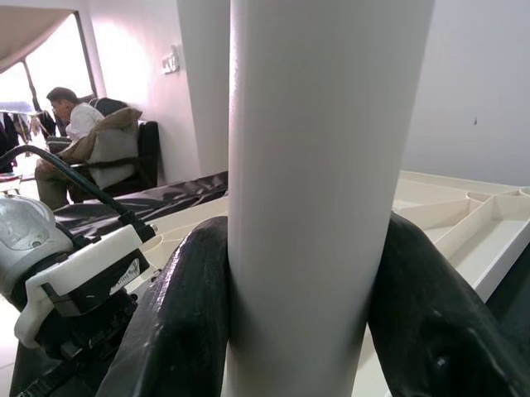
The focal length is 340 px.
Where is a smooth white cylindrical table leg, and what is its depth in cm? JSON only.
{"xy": [325, 70], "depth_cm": 5.5}
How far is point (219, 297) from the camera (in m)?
0.06
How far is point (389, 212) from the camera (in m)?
0.07
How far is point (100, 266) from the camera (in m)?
0.15
